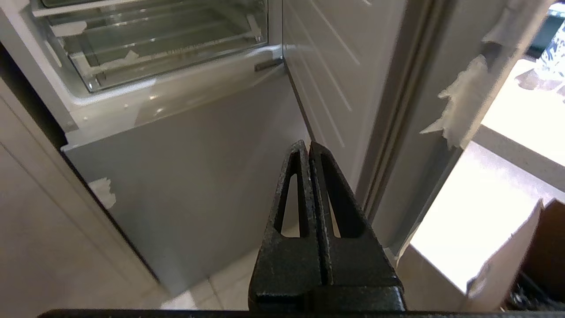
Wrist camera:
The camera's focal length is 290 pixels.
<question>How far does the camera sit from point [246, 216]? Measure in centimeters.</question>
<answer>~103.4 cm</answer>
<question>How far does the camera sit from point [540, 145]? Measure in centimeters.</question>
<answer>~46.9 cm</answer>
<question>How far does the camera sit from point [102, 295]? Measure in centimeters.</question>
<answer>~98.9 cm</answer>
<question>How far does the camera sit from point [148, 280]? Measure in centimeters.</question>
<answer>~107.9 cm</answer>
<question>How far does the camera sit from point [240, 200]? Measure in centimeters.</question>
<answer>~96.3 cm</answer>
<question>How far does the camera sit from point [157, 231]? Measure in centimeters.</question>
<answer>~82.8 cm</answer>
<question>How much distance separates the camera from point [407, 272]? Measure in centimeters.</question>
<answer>~113.6 cm</answer>
